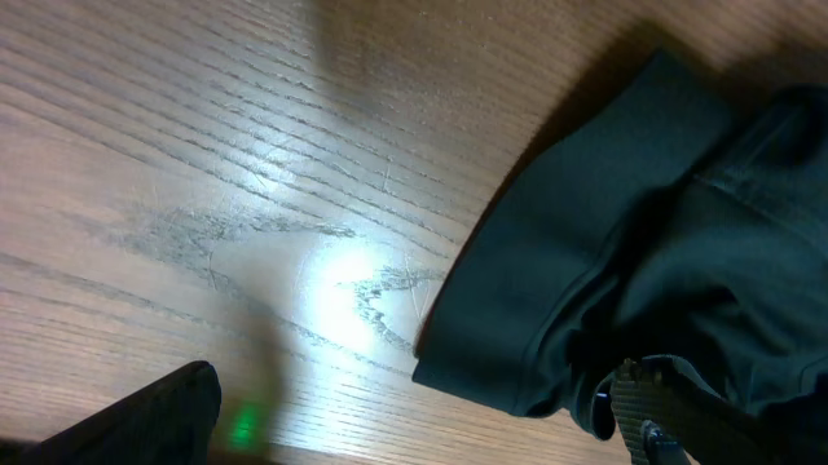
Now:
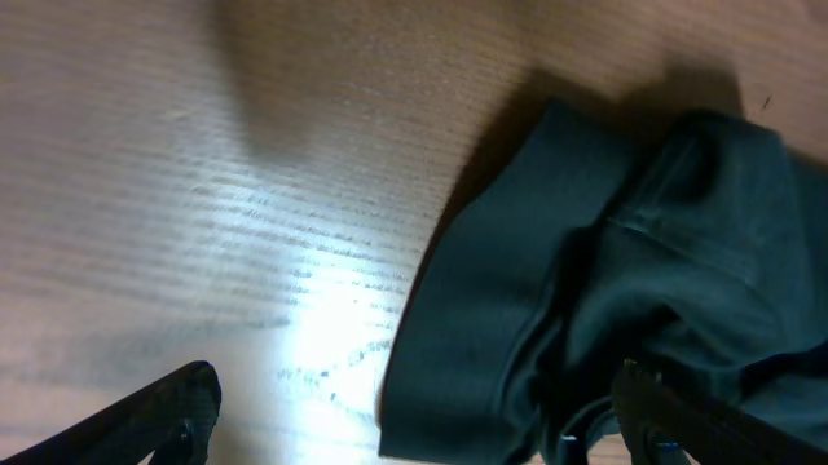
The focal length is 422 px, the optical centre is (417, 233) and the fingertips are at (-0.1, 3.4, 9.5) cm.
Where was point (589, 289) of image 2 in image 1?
[654, 251]
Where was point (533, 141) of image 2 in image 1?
[633, 88]
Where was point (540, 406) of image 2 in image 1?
[571, 365]
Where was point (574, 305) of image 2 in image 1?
[636, 264]
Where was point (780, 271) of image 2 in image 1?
out of view
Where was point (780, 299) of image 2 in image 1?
out of view
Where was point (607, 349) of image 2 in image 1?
[655, 315]
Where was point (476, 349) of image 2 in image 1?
[526, 295]
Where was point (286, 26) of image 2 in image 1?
out of view
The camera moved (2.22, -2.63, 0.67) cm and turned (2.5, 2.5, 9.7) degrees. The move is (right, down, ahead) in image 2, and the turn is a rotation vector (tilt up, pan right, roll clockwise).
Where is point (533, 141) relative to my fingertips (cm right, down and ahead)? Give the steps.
Same point in image 1: (633, 88)
Lens distortion: small
Without the rotation = (633, 88) rotated by (-2.5, -2.5, -9.7) degrees = (582, 79)
Shift in y = 79 - 141 = -62 px
Pixels from centre = 79 - 233 = -154 px
Depth = (focal length * move down - pixels from centre * move ahead) / shift = (422 * (-2.63) - (-154) * 0.67) / (-62) = (-1109.86 - (-103.18)) / (-62) = -1006.68 / (-62) = 16.2 cm
Right of the camera = (x - centre x) * depth / focal length = (533 - 417) * 16.2 / 422 = 4.5 cm
Down from the camera = (y - centre y) * depth / focal length = (141 - 233) * 16.2 / 422 = -3.5 cm
Offset = (right, down, depth) - fingertips = (4.5, -3.5, 16.2) - (-0.1, 3.4, 9.5) = (4.6, -6.9, 6.7) cm
Would closing now pinch that exact spot? no
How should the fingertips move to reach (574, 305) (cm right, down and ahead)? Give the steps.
Same point in image 1: (636, 264)
Lens distortion: small
Without the rotation = (636, 264) rotated by (-2.5, -2.5, -9.7) degrees = (617, 246)
Shift in y = 246 - 305 = -59 px
Pixels from centre = 246 - 233 = 13 px
Depth = (focal length * move down - pixels from centre * move ahead) / shift = (422 * (-2.63) - 13 * 0.67) / (-59) = (-1109.86 - 8.71) / (-59) = -1118.57 / (-59) = 19.0 cm
Right of the camera = (x - centre x) * depth / focal length = (574 - 417) * 19.0 / 422 = 7.1 cm
Down from the camera = (y - centre y) * depth / focal length = (305 - 233) * 19.0 / 422 = 3.2 cm
Offset = (right, down, depth) - fingertips = (7.1, 3.2, 19.0) - (-0.1, 3.4, 9.5) = (7.2, -0.2, 9.5) cm
Would closing now pinch that exact spot? no
